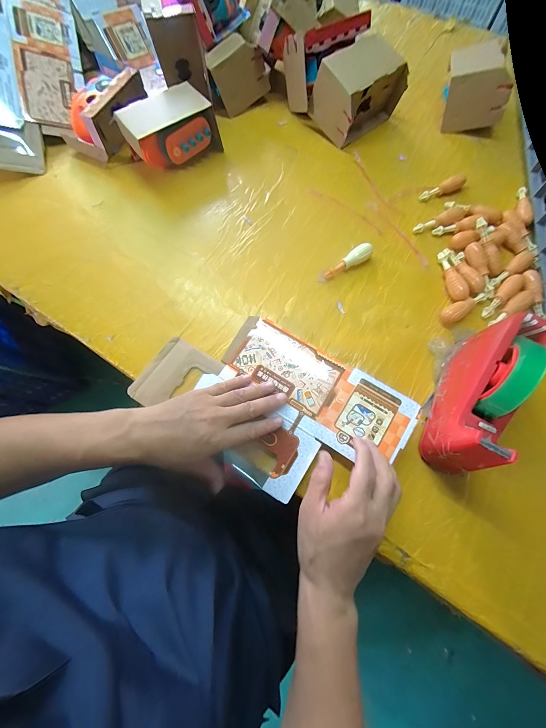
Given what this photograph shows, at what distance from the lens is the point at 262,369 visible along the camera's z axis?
398 millimetres

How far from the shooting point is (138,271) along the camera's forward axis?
483 millimetres

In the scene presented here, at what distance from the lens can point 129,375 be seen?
0.426m

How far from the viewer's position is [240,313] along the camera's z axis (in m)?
0.455

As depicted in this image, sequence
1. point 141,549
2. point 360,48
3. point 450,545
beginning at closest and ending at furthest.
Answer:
1. point 141,549
2. point 450,545
3. point 360,48

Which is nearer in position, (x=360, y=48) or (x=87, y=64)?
(x=360, y=48)

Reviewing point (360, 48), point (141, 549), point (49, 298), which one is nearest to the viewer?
point (141, 549)

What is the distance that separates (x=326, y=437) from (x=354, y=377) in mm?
94

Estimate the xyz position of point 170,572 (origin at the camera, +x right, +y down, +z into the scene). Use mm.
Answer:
(-105, 214, 284)

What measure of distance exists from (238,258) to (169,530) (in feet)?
1.402

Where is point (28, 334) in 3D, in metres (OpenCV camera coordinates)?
(-0.763, -0.091, 0.864)

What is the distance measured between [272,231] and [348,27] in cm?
41.7

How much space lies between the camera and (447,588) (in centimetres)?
32.7

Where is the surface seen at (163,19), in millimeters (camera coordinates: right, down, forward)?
(-196, -615, 494)

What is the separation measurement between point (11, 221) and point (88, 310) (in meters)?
0.293

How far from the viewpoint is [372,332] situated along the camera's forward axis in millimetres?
443

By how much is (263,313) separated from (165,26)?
0.565 metres

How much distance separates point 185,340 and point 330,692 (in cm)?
42.0

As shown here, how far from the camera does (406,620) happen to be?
0.919 metres

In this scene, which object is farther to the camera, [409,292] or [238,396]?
[409,292]

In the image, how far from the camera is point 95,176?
564mm

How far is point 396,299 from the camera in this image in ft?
1.526
